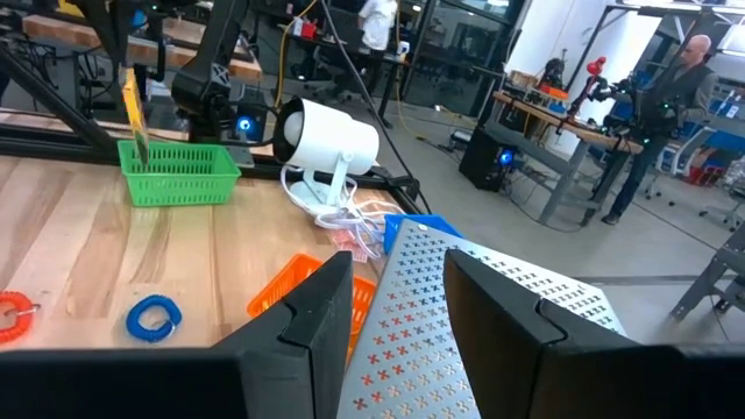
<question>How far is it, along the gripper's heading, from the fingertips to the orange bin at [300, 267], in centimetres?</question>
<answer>28.4 cm</answer>
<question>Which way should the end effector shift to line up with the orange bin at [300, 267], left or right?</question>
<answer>left</answer>
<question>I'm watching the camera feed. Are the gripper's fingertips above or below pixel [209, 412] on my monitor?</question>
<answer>above</answer>
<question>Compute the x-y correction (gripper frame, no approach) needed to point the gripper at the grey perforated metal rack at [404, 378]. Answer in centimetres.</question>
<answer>1.0 cm right, 12.6 cm down</answer>
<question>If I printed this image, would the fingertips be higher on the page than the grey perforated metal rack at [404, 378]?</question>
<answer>yes</answer>
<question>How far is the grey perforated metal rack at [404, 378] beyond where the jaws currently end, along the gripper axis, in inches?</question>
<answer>3.4 in</answer>
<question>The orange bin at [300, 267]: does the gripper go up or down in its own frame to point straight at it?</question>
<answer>down</answer>
